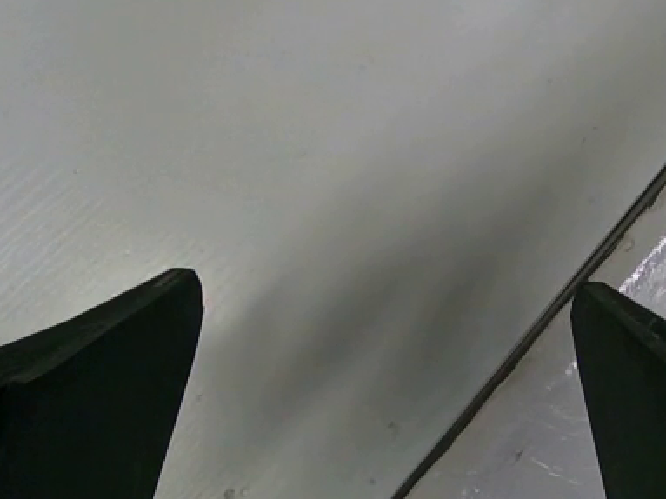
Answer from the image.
Report the depth value at pixel (435, 219). In centimetres, please. Answer in a sentence.

Pixel (435, 219) sits about 26.4 centimetres away.

Which sits in front relative to the camera, pixel (98, 383) or pixel (157, 61)? Answer in a sentence.

The nearer one is pixel (98, 383).

Is pixel (173, 119) at less than 60 centimetres from the camera? (yes/no)

Yes.

How far into the scene is pixel (374, 129), counting from the camera (centimetres)? Tell me briefly.

Looks like 26.6 centimetres.

